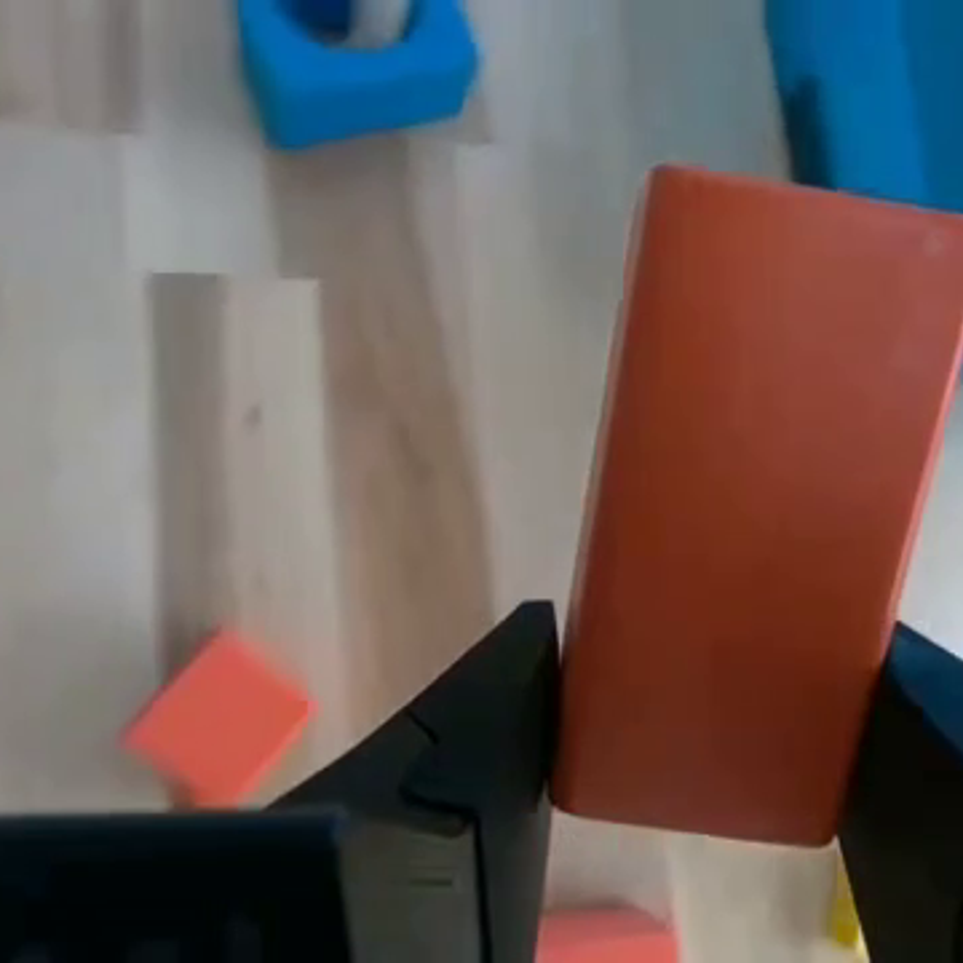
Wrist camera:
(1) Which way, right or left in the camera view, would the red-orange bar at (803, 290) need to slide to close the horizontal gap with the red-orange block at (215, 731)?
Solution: left
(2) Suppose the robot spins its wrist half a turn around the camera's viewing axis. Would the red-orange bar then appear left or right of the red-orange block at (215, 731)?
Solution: left
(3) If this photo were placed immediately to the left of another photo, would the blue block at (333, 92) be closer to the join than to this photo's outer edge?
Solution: no
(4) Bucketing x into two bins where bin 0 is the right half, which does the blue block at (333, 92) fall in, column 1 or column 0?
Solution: column 1
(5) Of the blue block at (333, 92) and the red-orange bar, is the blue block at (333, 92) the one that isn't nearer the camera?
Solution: yes
